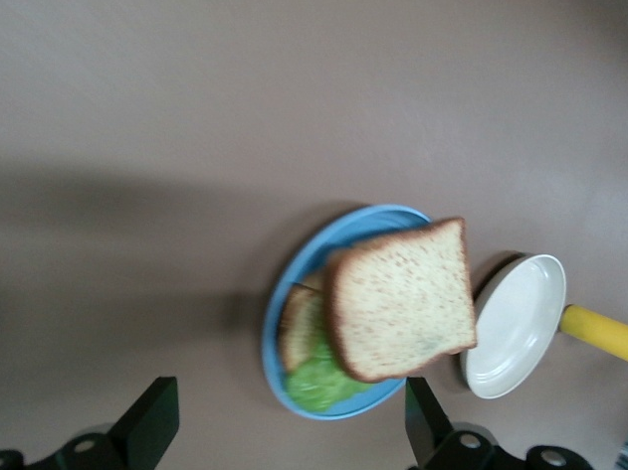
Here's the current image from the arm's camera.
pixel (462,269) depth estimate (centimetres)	30.2
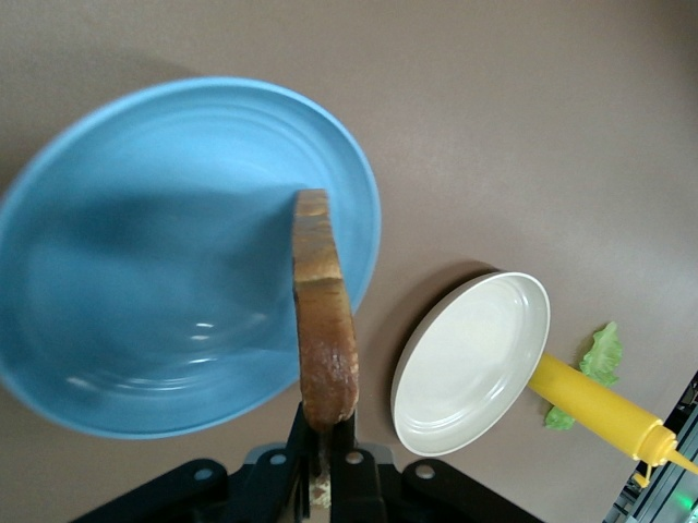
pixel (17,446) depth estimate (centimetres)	22.9
